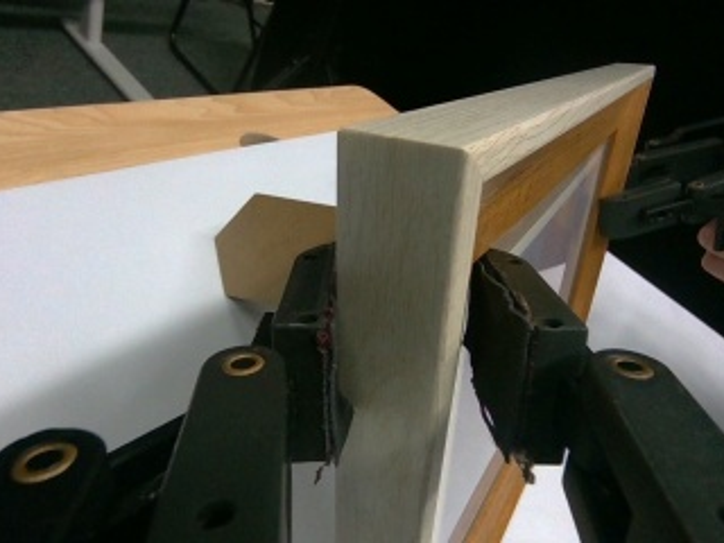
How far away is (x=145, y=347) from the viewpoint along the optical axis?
0.767 ft

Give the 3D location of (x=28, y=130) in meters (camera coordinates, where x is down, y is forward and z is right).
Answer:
(-0.097, 0.333, -0.228)

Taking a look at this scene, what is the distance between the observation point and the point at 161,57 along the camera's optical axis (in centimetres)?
171.9

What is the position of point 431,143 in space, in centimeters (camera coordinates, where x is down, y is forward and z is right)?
(-1.8, 7.0, 1.0)

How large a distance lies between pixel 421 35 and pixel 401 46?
0.077 meters

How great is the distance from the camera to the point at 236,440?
5.6cm

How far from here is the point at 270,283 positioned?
0.848 ft

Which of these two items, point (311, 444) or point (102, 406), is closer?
point (311, 444)

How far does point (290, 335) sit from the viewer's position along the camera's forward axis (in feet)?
0.247

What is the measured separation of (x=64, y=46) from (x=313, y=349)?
1880 millimetres

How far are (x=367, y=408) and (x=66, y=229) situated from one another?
240mm

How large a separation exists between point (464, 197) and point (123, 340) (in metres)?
0.210

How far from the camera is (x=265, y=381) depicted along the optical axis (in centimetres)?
6.6

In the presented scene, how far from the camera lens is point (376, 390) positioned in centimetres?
8.9

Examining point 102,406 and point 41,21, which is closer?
point 102,406

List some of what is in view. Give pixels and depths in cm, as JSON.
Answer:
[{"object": "pale side rail", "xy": [403, 170], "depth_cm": 7.4}, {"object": "brown easel leg", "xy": [261, 256], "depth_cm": 25.9}]

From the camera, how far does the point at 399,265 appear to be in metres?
0.079

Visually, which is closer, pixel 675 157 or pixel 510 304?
pixel 510 304
